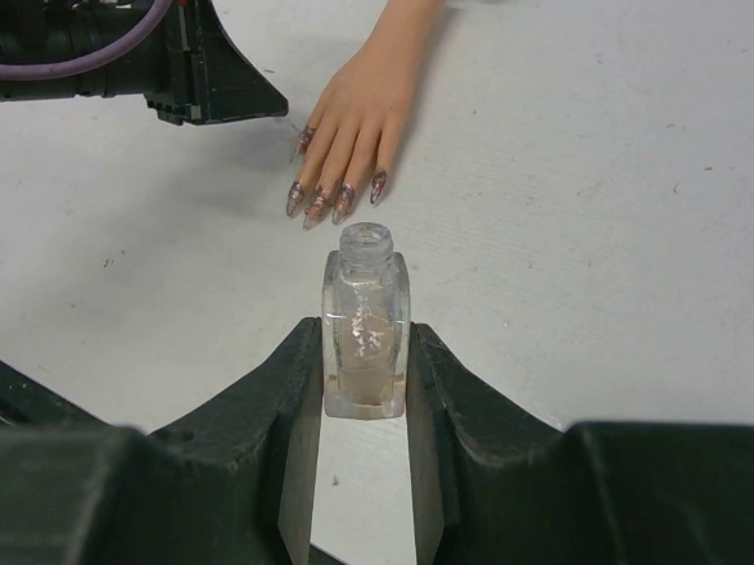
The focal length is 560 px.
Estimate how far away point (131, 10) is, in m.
0.36
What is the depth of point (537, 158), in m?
0.43
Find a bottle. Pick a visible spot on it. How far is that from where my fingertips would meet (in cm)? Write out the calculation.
Where the fingertips would meet: at (363, 331), depth ≈ 14.9 cm
Bottle: at (365, 288), depth ≈ 12.4 cm
Ahead = object depth - fingertip depth = 12.4 - 14.9 = -2.5 cm
Right of the fingertips ≈ 0.1 cm
Down from the fingertips ≈ -1.2 cm
Straight-line distance = √(ahead² + right² + down²) = √((-2.5)² + 0.1² + (-1.2)²) = 2.8 cm
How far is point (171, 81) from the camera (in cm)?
37.5
